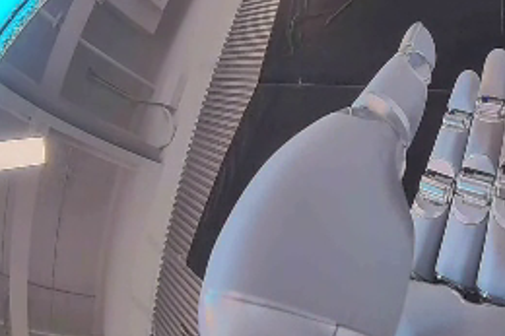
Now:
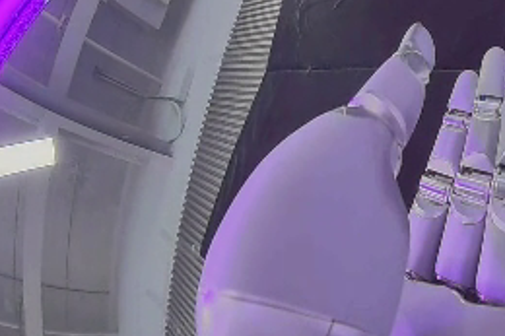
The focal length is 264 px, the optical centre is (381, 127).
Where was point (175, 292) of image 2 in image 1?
[161, 299]
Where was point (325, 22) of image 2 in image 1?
[317, 37]
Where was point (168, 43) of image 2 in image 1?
[161, 49]
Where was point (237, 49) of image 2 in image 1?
[231, 59]
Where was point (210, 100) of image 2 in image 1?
[202, 108]
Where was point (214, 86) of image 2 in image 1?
[206, 95]
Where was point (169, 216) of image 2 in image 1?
[158, 223]
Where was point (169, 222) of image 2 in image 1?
[157, 229]
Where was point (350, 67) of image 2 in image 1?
[341, 83]
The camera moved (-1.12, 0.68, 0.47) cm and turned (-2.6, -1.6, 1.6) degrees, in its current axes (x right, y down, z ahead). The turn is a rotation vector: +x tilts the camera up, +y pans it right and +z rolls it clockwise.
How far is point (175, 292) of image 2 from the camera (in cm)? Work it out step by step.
In image 1: (161, 299)
Lens distortion: too large to triangulate
Depth ≈ 106.9 cm
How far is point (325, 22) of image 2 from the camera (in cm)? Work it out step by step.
In image 1: (317, 37)
Lens distortion: too large to triangulate
Depth ≈ 105.7 cm
